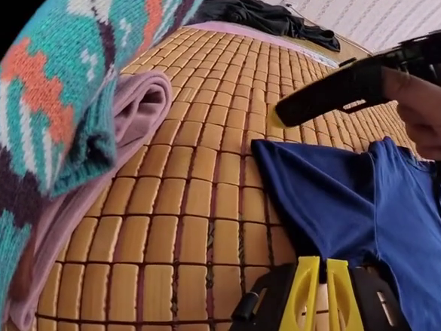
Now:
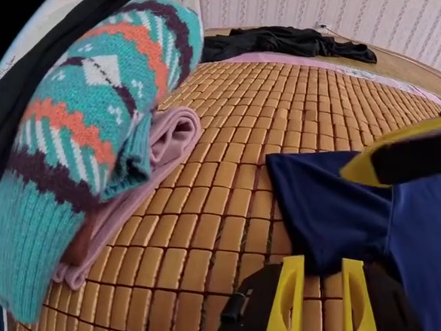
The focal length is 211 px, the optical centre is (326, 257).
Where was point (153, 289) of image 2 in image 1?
[135, 325]
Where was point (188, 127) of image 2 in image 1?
[159, 98]
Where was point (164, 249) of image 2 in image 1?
[140, 265]
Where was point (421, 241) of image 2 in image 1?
[400, 244]
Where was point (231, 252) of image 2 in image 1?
[229, 267]
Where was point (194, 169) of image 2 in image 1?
[163, 153]
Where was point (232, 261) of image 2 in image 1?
[233, 276]
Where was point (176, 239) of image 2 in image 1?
[152, 251]
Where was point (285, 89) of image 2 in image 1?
[257, 67]
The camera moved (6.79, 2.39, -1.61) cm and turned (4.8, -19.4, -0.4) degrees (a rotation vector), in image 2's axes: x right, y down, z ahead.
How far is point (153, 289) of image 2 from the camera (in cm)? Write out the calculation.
In image 1: (135, 325)
Lens distortion: too large to triangulate
Estimated depth ≈ 14.7 cm
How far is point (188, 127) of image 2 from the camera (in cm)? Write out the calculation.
In image 1: (159, 98)
Lens distortion: too large to triangulate
Estimated depth ≈ 20.7 cm
